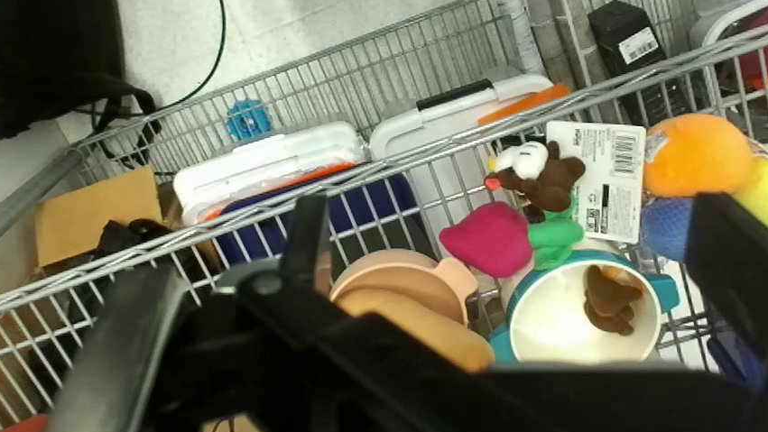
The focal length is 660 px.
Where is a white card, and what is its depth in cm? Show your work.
Pixel: (605, 143)
Edges: (589, 237), (596, 123)
Size in the image = √((596 − 589)² + (237 − 123)²) = 114 px
Real size ≈ 9.9 cm
Depth = focal length × real size ÷ size in the image = 660 × 9.9 ÷ 114 = 57.3 cm
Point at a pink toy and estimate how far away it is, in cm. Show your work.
Pixel: (485, 241)
Edges: (463, 261), (526, 222)
Size in the image = √((526 − 463)² + (261 − 222)²) = 74 px
Real size ≈ 6.3 cm
Depth = focal length × real size ÷ size in the image = 660 × 6.3 ÷ 74 = 56.2 cm
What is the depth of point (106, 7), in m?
1.148
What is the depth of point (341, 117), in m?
1.271
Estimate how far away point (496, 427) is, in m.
0.073
